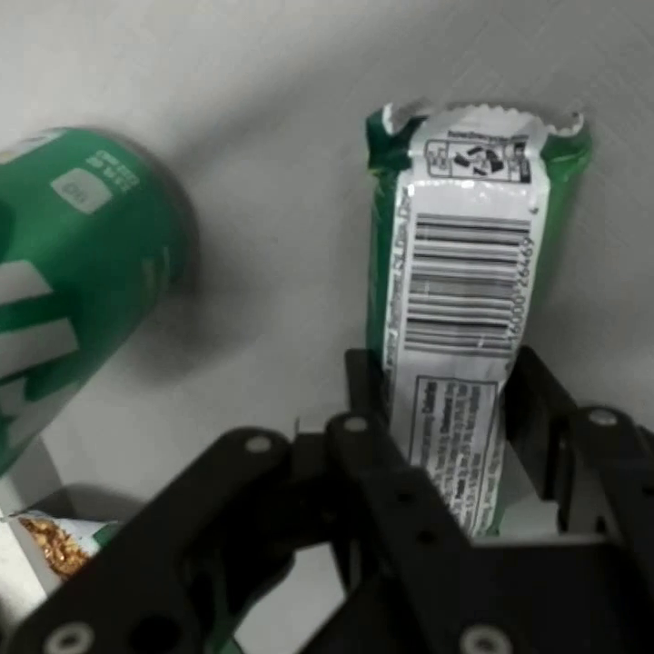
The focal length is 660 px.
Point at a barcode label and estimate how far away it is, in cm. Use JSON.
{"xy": [470, 264], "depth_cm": 14.2}
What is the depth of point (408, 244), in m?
0.14
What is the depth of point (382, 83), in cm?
15.8
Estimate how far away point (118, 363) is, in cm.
22.8
